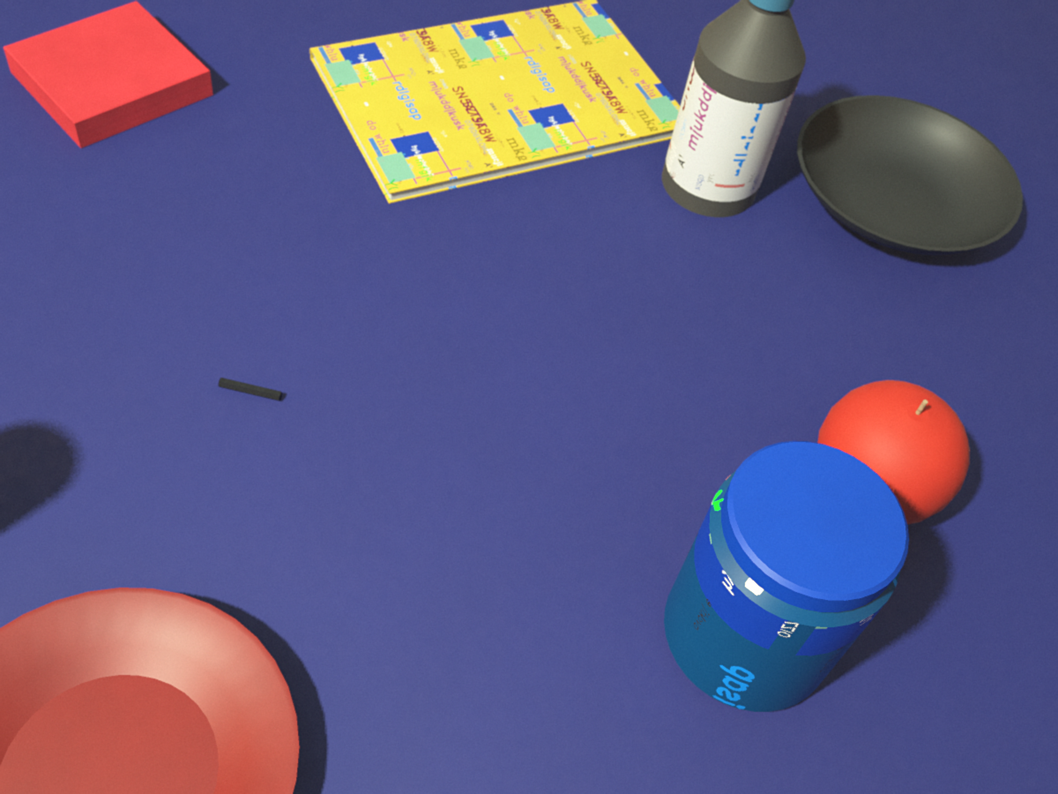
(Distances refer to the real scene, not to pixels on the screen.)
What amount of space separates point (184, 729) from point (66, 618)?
0.255 feet

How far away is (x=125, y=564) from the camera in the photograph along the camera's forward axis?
0.568 m

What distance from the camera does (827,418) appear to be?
62.3 centimetres

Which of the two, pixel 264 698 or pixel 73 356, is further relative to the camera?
pixel 73 356

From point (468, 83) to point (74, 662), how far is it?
49.3cm

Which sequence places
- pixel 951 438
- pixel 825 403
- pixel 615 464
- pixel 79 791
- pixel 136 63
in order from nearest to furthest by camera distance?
pixel 79 791, pixel 951 438, pixel 615 464, pixel 825 403, pixel 136 63

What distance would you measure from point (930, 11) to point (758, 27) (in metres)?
0.377

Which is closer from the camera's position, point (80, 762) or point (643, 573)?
point (80, 762)

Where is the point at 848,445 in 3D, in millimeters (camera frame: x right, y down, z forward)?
(171, 26, 598)

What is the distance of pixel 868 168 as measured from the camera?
0.824 metres

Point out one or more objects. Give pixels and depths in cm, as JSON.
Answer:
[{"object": "jar", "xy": [784, 574], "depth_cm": 46.8}]

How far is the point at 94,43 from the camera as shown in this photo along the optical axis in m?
0.778

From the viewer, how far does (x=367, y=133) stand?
2.539 ft

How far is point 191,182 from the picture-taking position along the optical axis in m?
0.739

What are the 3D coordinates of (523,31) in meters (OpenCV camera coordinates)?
(-0.004, -0.284, 0.867)

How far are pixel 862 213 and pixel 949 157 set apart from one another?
0.310ft

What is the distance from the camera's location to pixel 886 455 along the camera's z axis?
0.586 metres

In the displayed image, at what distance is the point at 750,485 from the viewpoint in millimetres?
494
